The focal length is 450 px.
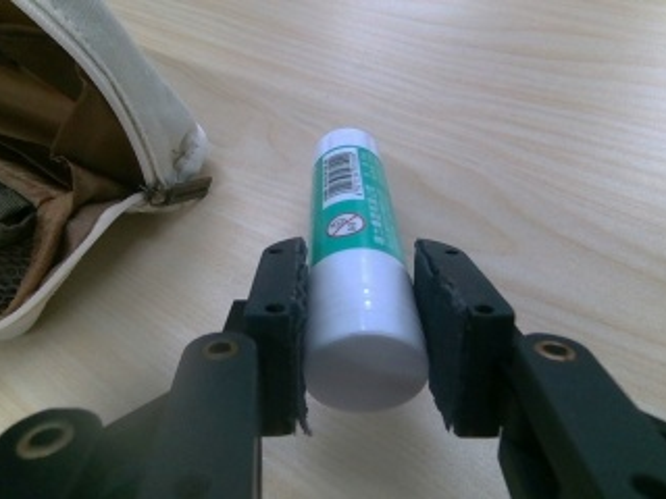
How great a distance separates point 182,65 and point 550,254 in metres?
0.206

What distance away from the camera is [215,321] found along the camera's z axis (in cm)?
15.9

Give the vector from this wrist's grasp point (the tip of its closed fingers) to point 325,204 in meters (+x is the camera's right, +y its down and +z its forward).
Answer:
(-0.008, -0.019, 0.020)

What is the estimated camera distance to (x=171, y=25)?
26.6cm

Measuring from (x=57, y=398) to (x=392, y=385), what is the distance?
0.123 m

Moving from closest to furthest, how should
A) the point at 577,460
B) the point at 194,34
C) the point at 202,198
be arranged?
1. the point at 577,460
2. the point at 202,198
3. the point at 194,34

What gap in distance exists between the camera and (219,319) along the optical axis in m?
0.159

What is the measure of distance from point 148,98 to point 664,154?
0.639 feet

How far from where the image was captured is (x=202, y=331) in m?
0.157

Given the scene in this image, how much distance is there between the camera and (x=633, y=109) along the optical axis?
0.197 m

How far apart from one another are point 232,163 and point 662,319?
171 mm

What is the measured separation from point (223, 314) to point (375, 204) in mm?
70

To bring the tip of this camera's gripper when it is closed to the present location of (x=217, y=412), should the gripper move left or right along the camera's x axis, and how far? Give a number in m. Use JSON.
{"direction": "left", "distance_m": 0.020}

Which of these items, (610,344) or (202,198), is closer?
(610,344)

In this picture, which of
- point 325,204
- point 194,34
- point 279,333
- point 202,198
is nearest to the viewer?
point 279,333

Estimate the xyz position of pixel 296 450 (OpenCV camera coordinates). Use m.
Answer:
(-0.011, 0.060, 0.133)

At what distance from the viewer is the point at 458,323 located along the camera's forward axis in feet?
0.246

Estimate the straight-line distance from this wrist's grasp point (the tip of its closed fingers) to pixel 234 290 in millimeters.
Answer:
68

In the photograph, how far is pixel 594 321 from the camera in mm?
148

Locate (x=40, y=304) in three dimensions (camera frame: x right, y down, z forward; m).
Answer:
(-0.094, 0.018, 0.142)

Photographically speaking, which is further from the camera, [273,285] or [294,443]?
[294,443]

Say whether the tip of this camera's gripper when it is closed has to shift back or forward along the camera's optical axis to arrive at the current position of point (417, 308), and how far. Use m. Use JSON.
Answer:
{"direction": "back", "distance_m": 0.018}

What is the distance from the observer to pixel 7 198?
13.8 cm

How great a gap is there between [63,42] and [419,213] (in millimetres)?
127

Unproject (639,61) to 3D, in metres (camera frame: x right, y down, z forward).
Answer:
(0.142, -0.088, 0.213)

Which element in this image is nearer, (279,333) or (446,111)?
(279,333)

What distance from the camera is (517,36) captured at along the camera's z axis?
0.231 meters
